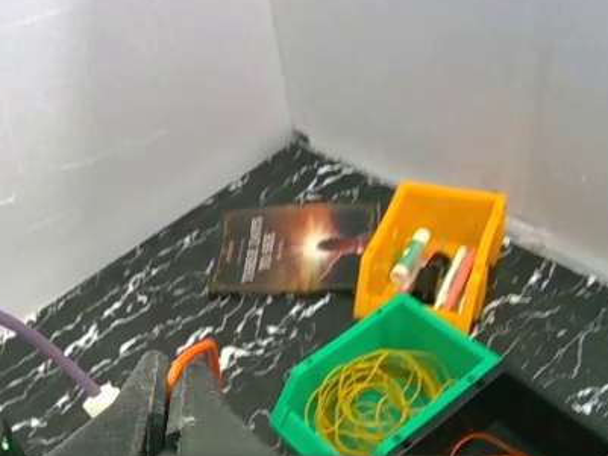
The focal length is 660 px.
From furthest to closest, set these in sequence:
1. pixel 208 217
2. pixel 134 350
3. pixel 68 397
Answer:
pixel 208 217 > pixel 134 350 > pixel 68 397

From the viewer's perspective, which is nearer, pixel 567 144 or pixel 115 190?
pixel 567 144

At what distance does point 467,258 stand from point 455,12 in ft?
0.891

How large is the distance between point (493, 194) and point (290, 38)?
1.274 feet

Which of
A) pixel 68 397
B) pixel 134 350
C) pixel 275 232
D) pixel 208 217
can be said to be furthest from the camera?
pixel 208 217

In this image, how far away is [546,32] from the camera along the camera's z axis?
2.303 ft

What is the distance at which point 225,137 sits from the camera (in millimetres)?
1001

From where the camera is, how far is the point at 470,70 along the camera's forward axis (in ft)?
2.584

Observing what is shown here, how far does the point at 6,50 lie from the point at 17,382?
388 mm

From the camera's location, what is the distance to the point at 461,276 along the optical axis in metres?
0.778

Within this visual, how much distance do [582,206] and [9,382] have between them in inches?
27.12

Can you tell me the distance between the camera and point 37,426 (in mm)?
689

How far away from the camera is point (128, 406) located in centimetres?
10.0

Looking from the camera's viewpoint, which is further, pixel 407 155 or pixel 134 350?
pixel 407 155

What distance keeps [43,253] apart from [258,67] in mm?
415

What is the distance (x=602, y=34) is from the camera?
666mm

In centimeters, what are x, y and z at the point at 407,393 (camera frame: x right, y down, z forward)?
(9.9, 16.3, 65.4)

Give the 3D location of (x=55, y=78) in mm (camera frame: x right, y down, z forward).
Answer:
(-300, -182, 775)

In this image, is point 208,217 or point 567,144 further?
point 208,217

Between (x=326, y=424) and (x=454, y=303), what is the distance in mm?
219

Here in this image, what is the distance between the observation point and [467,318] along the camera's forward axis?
68.0 centimetres

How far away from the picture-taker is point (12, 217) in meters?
0.804

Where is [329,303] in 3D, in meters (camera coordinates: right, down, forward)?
(0.028, 0.090, 0.783)
